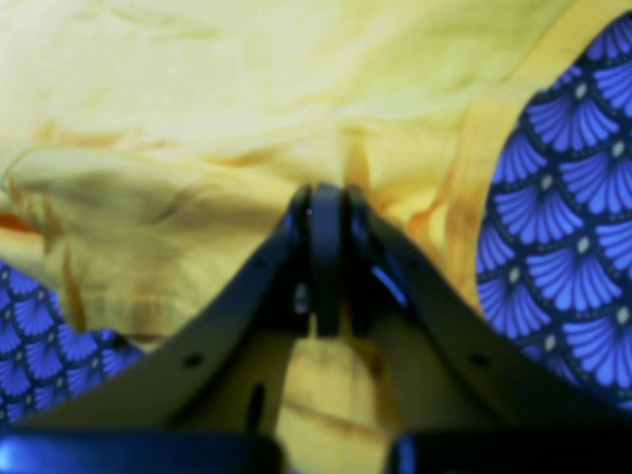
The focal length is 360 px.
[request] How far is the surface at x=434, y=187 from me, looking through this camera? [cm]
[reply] 15.0 cm.
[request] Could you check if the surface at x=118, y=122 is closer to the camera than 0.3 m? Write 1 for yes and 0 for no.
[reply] 1
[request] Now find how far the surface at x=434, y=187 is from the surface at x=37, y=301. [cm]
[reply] Somewhere around 25.2 cm.
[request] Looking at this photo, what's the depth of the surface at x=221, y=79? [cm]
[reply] The depth is 20.9 cm.
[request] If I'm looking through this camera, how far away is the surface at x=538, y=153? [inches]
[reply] I'd say 5.8 in.
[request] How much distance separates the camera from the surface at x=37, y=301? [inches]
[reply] Looks like 9.5 in.
